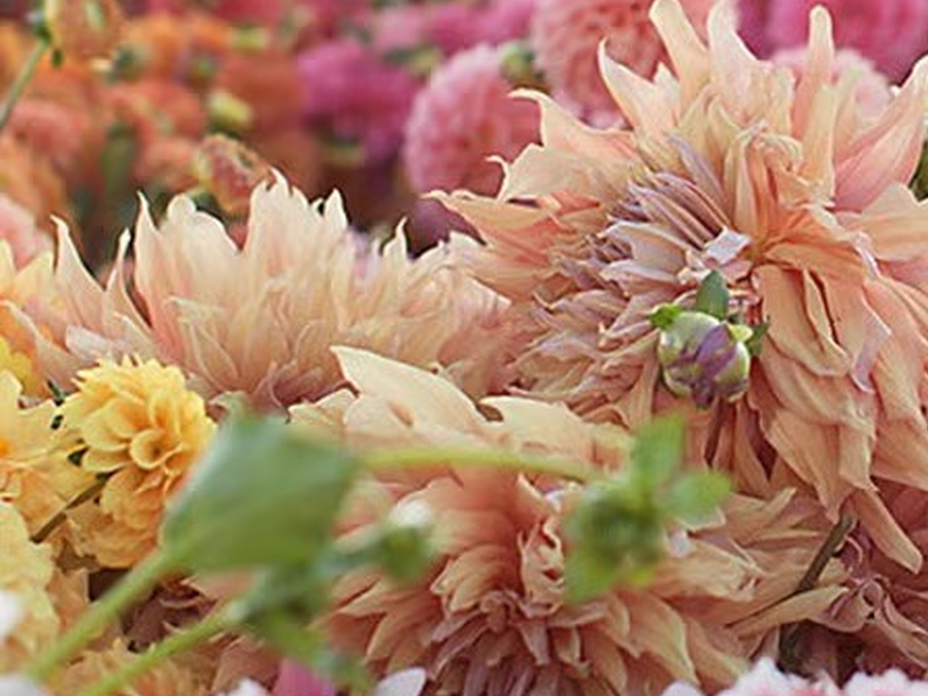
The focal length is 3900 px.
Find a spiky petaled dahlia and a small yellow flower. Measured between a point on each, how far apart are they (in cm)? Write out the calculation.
Spiky petaled dahlia: pixel (773, 257), depth ≈ 149.1 cm
Small yellow flower: pixel (133, 452), depth ≈ 148.2 cm
Difference in the image plane ≈ 25.4 cm
Depth difference = 149.1 − 148.2 = 0.9 cm
Straight-line distance = √(difference in the image plane² + depth difference²) = √(25.4² + 0.9²) = 25.4 cm
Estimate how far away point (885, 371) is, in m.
1.482
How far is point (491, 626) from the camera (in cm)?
145.3
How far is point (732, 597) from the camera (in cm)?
145.1
